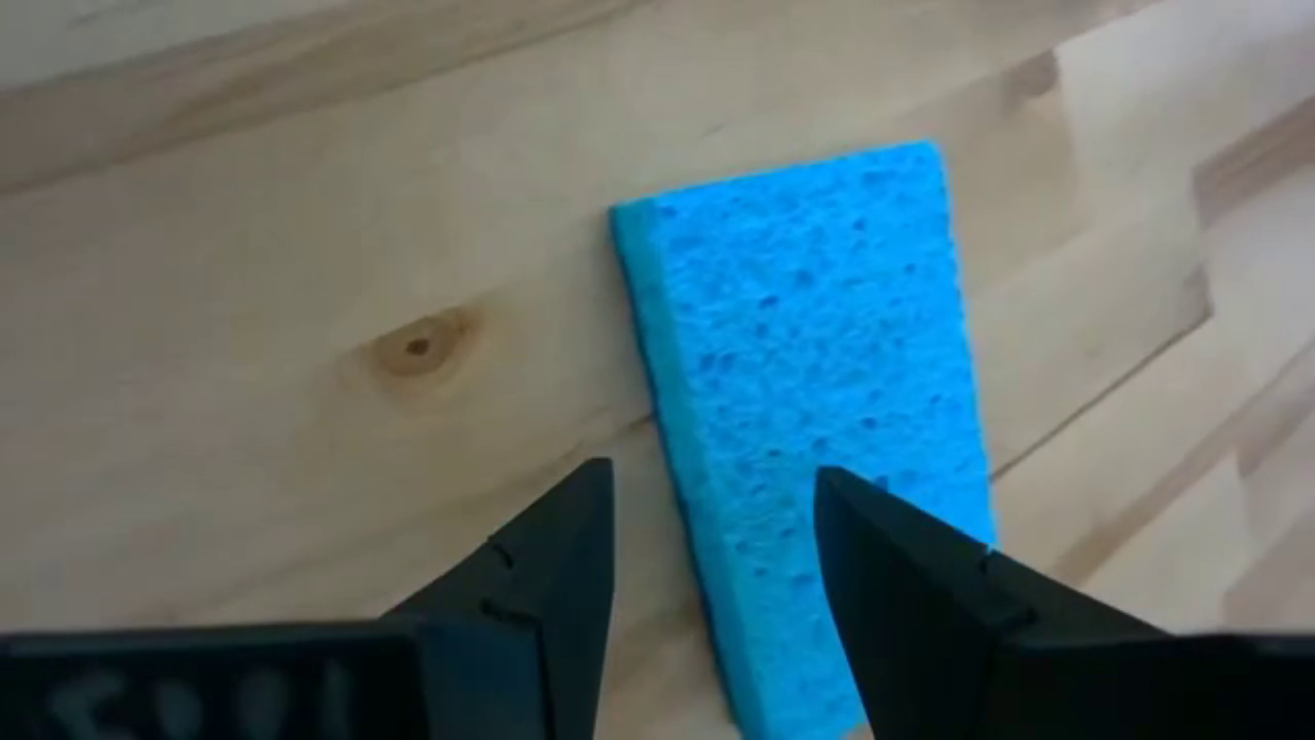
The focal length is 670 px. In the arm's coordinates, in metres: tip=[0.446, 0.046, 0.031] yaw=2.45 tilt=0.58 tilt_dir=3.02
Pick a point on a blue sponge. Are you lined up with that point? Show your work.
Blue sponge: pixel (792, 270)
Spot straight below the gripper: (687, 476)
Error right in the picture ≈ 0.019 m
Error up in the picture ≈ 0.037 m
Picture right, in the arm's axes = (cos(yaw), sin(yaw)) = (cos(2.45), sin(2.45)) = (-0.770, 0.638)
Picture up, in the arm's axes = (-sin(yaw), cos(yaw)) = (-0.638, -0.770)
Move = error right · picture right + error up · picture up = 0.019 · (-0.770, 0.638) + 0.037 · (-0.638, -0.770) = (-0.038, -0.016) m
New position = tip + move = (0.446, 0.046) + (-0.038, -0.016) = (0.408, 0.030) m
Length of the move = √((-0.038)² + (-0.016)²) = 0.041 m
Lined up (within 0.02 m)? 0.041 ≥ 0.02, so no
